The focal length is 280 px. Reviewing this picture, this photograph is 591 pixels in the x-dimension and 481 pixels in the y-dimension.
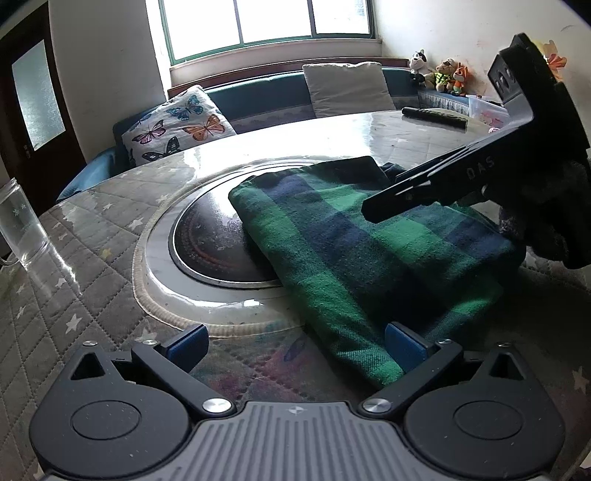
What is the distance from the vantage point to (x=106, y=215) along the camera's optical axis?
0.36 metres

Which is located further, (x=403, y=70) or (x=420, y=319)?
(x=403, y=70)

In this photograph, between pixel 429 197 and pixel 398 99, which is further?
pixel 398 99

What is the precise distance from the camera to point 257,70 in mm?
1777

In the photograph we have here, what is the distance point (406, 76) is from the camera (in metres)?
1.64

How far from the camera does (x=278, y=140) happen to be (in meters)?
0.48

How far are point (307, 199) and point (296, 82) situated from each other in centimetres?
175.8

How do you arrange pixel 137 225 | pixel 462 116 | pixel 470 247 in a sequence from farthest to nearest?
pixel 462 116
pixel 137 225
pixel 470 247

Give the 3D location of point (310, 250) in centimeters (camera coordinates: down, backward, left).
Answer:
(-0.6, -19.0, -0.9)

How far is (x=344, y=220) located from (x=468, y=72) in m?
2.05

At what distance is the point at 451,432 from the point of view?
45 mm

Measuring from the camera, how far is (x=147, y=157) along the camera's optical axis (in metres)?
1.27

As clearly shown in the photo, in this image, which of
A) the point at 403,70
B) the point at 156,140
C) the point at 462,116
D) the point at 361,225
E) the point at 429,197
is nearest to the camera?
the point at 429,197

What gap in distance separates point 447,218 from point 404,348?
12.9cm

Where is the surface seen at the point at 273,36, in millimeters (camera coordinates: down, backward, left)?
(-2101, -1948, 233)

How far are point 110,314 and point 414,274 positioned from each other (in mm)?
250

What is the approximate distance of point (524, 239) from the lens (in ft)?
0.51

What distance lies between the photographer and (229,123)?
4.876 feet

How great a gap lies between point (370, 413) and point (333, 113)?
6.172 ft

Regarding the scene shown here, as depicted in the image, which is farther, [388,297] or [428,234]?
[428,234]

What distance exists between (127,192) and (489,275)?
520 mm

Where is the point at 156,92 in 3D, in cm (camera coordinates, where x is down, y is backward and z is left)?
(-116.6, -146.1, 98.4)

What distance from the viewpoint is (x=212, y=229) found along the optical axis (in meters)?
0.29
